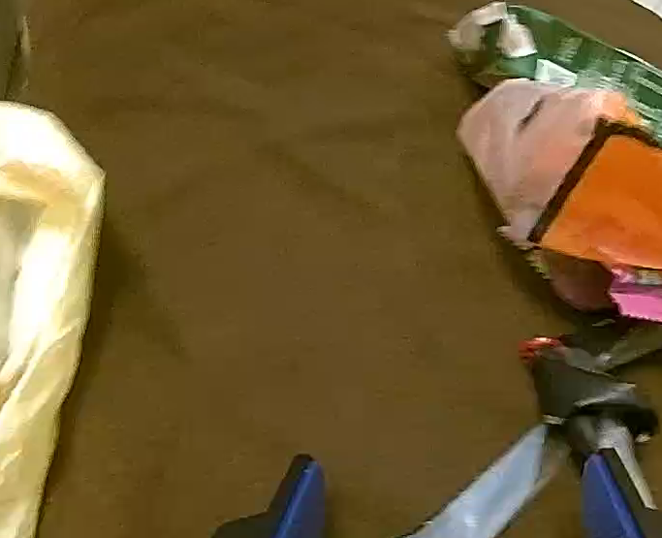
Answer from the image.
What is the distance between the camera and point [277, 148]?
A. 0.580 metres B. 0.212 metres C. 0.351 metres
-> B. 0.212 metres
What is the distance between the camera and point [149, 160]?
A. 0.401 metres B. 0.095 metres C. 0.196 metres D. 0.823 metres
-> C. 0.196 metres
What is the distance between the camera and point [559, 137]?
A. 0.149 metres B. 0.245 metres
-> A. 0.149 metres
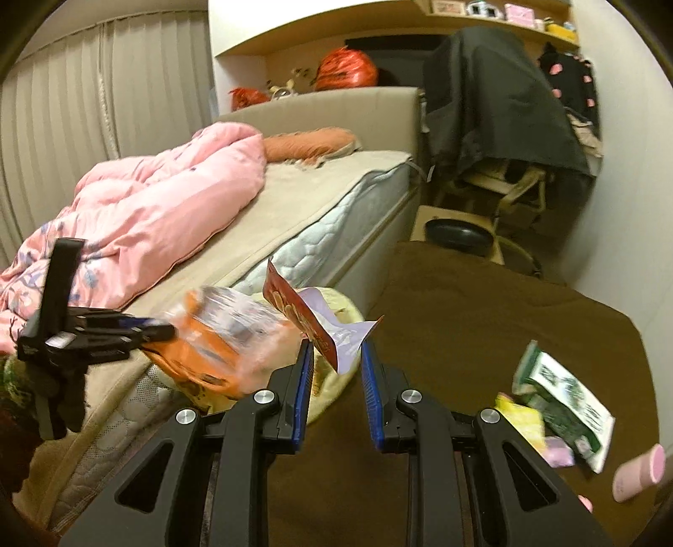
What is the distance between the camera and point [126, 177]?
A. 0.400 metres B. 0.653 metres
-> B. 0.653 metres
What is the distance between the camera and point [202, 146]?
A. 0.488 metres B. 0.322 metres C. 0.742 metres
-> C. 0.742 metres
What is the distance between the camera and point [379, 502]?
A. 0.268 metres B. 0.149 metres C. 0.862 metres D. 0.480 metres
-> B. 0.149 metres
